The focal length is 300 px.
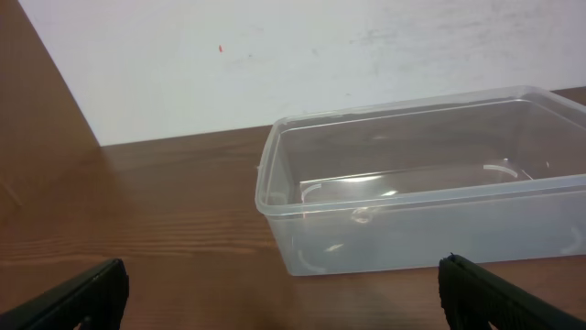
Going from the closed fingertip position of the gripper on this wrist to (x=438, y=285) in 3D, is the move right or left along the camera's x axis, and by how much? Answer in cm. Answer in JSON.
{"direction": "right", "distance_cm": 4.4}

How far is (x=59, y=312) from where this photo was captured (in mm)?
63

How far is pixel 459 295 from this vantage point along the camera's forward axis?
0.078 metres

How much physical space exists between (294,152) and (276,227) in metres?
0.161

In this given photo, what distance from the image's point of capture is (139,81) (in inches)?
23.40

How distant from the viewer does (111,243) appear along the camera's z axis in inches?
15.25

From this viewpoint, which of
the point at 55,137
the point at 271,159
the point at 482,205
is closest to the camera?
the point at 482,205

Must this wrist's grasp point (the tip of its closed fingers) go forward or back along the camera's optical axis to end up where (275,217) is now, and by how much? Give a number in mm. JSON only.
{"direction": "forward", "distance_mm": 143}

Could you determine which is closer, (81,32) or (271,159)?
(271,159)

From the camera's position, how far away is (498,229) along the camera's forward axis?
0.797 feet

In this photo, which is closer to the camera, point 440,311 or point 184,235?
point 440,311

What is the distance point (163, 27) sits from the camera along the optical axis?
1.758ft

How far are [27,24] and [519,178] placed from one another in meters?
0.841

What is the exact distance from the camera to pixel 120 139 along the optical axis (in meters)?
0.674

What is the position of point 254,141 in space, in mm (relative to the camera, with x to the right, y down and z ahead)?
(-79, -47, 580)

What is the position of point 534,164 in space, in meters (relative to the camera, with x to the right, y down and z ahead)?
(0.280, -0.001, 0.344)

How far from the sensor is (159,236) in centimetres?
38.3

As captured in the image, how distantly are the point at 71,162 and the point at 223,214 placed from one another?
44.4 cm

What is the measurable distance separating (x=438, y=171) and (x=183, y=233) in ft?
1.134

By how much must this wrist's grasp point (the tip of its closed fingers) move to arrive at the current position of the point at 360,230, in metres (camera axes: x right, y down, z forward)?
(0.055, 0.020, 0.151)

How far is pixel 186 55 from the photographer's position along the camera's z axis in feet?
1.836

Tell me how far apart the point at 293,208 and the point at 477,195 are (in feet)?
0.454

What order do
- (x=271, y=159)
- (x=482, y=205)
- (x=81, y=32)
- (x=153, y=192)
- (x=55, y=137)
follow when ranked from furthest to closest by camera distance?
(x=55, y=137) > (x=81, y=32) > (x=153, y=192) > (x=271, y=159) > (x=482, y=205)

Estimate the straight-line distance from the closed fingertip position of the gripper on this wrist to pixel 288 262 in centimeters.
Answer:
19.3

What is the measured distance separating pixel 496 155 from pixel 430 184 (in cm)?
9.8

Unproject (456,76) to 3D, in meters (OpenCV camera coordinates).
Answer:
(0.299, -0.165, 0.547)

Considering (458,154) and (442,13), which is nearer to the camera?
(458,154)
